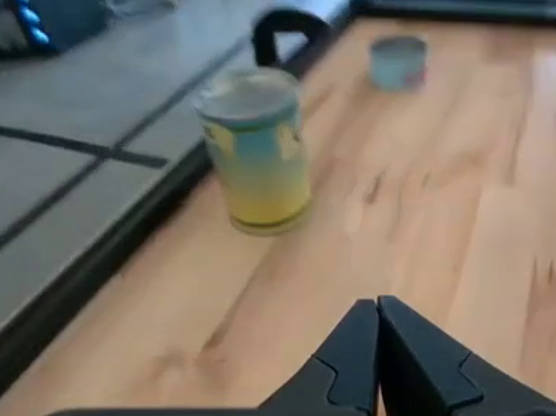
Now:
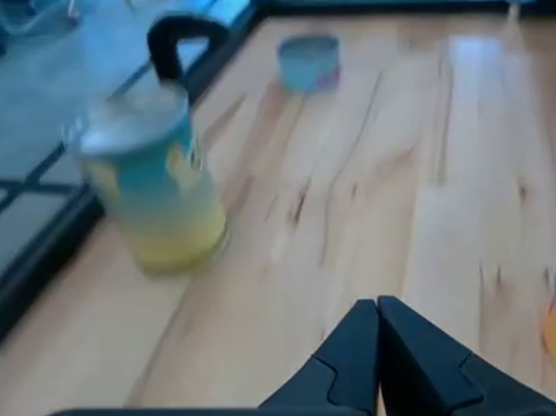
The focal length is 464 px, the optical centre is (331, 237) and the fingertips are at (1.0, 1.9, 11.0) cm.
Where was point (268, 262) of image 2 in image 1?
[343, 234]
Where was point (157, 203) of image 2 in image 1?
[261, 167]
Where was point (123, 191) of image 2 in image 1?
[237, 153]
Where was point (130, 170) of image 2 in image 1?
[244, 136]
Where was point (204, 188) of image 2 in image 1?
[299, 161]
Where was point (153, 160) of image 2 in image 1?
[264, 130]
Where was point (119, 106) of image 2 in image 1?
[238, 82]
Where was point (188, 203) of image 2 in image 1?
[286, 171]
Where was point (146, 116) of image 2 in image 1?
[260, 93]
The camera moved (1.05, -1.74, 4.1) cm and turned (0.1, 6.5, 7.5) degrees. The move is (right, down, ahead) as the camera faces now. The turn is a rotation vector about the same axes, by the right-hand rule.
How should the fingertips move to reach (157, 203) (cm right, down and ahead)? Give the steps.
Match in image 1: (261, 167)
Lens distortion: small
With the camera's turn undone = (261, 167) rotated by (-0.1, -6.5, -7.5) degrees = (197, 180)
Parallax in x = 197 - 157 = 40 px
Pixels from centre = 197 - 331 = -134 px
Depth = (focal length · move right - pixels from centre · move ahead) / parallax = (464 · 1.05 - (-134) · 4.1) / 40 = (487.2 - (-549.4)) / 40 = 1036.6 / 40 = 25.9 cm
Right of the camera = (x - centre x) · depth / focal length = (157 - 331) · 25.9 / 464 = -9.7 cm
Down from the camera = (y - centre y) · depth / focal length = (203 - 237) · 25.9 / 464 = -1.9 cm
From the fingertips = (right, down, depth) - fingertips = (-9.7, -1.9, 25.9) - (1.0, 1.9, 11.0) = (-10.7, -3.8, 14.9) cm
Between the fingers? no
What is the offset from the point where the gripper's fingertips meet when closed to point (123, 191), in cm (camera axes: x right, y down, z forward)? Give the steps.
Match in image 1: (237, 153)
Lens distortion: small
With the camera's turn undone = (237, 153) rotated by (-0.1, -6.5, -7.5) degrees = (170, 168)
Parallax in x = 170 - 123 = 47 px
Pixels from centre = 170 - 331 = -161 px
Depth = (focal length · move right - pixels from centre · move ahead) / parallax = (464 · 1.05 - (-161) · 4.1) / 47 = (487.2 - (-660.1)) / 47 = 1147.3 / 47 = 24.4 cm
Right of the camera = (x - centre x) · depth / focal length = (123 - 331) · 24.4 / 464 = -10.9 cm
Down from the camera = (y - centre y) · depth / focal length = (191 - 237) · 24.4 / 464 = -2.4 cm
From the fingertips = (right, down, depth) - fingertips = (-10.9, -2.4, 24.4) - (1.0, 1.9, 11.0) = (-11.9, -4.3, 13.4) cm
Between the fingers? no
